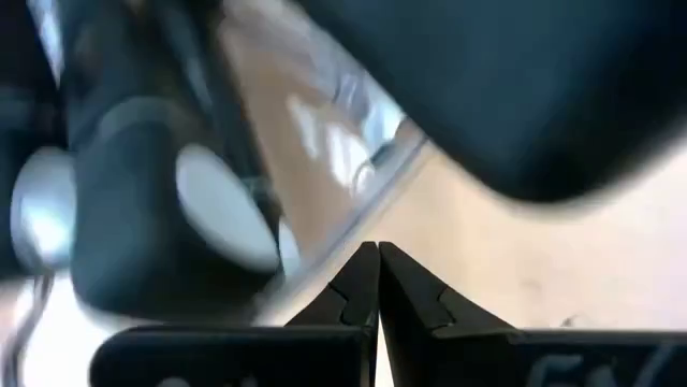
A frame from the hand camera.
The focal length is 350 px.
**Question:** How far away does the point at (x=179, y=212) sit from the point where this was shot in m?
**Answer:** The point at (x=179, y=212) appears at a camera distance of 0.089 m.

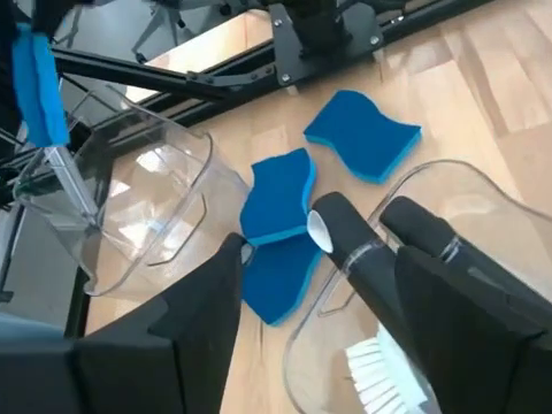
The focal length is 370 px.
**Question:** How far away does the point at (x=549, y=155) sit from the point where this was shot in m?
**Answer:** The point at (x=549, y=155) appears at a camera distance of 0.298 m.

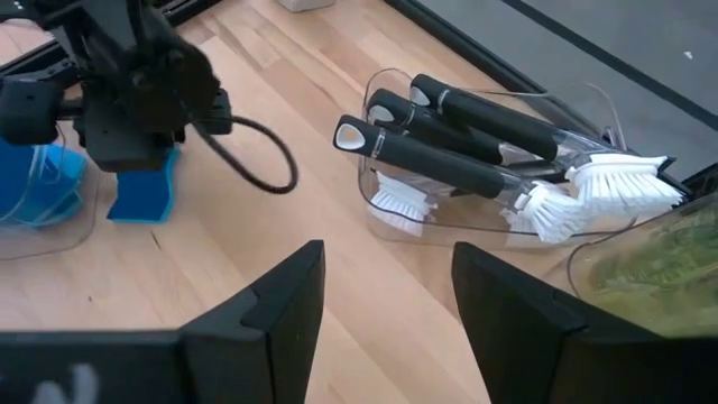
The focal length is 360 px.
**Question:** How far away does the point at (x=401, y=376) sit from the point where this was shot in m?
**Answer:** The point at (x=401, y=376) appears at a camera distance of 0.363 m.

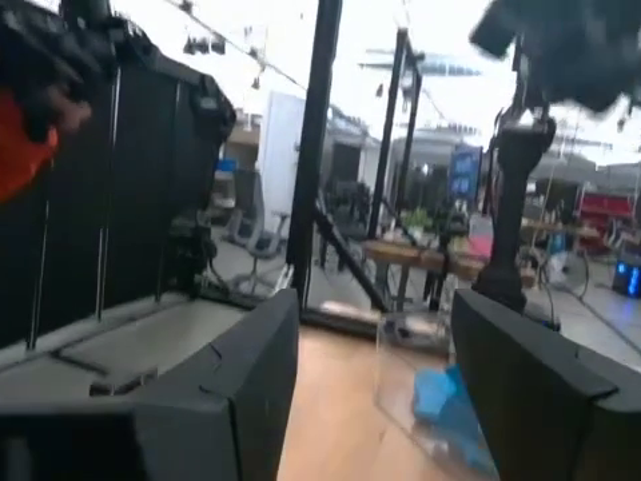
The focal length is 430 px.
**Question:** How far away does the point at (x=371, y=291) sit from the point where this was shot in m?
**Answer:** The point at (x=371, y=291) appears at a camera distance of 0.831 m.

